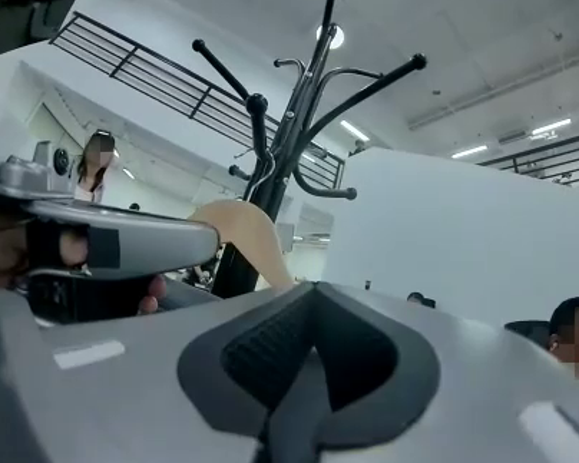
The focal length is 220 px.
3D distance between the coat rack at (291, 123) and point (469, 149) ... 6.33 metres
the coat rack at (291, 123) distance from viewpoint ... 0.30 metres
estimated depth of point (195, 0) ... 2.64 metres
